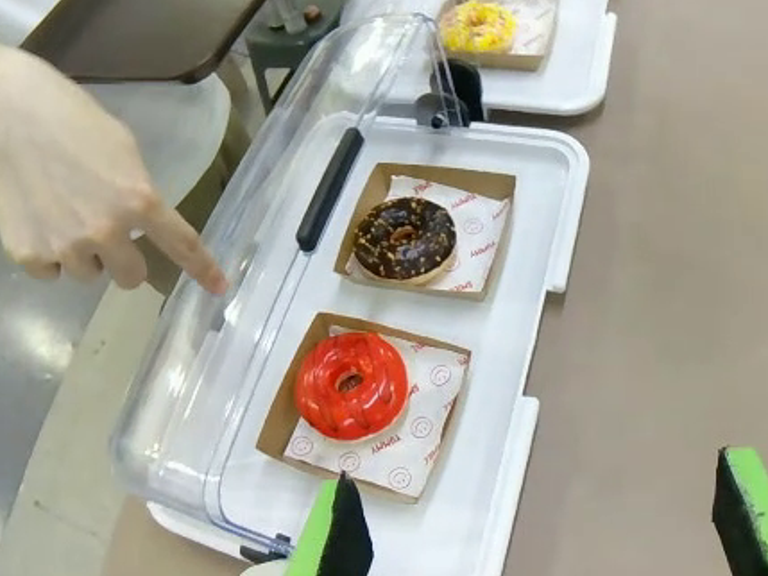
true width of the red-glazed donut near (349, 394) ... 3.5 in
